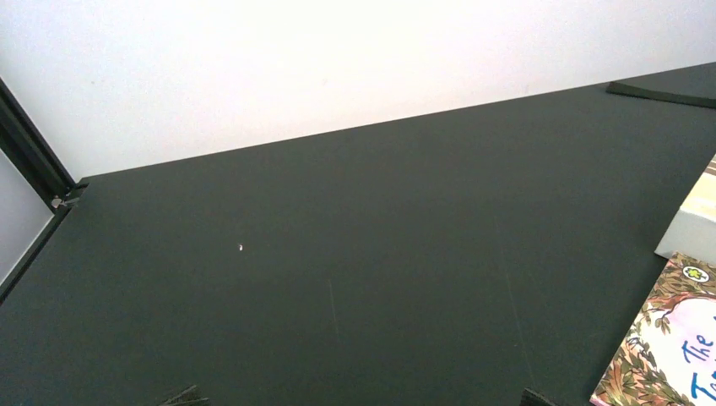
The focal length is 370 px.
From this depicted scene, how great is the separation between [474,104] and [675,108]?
0.23 m

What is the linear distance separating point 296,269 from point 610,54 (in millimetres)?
521

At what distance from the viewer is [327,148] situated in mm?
442

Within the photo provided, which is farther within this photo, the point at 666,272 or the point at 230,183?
the point at 230,183

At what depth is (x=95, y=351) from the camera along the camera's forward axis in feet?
0.81

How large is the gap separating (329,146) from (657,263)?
33.1 centimetres

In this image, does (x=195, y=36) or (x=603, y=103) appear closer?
(x=195, y=36)

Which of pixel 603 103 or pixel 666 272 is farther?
pixel 603 103

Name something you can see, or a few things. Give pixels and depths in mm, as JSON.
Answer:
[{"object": "black strap", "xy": [659, 95], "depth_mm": 450}]

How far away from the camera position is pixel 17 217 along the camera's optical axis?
1.259ft

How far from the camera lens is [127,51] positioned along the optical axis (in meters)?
0.39

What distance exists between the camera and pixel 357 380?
0.694ft

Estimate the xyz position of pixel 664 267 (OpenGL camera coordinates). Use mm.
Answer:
(207, -42, -248)

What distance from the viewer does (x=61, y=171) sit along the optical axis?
1.448ft

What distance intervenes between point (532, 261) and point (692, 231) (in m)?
0.10

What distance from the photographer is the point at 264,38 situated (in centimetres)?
41.1

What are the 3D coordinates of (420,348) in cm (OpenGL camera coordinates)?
(3.6, -8.6, -22.3)

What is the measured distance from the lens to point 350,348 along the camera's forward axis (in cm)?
22.8
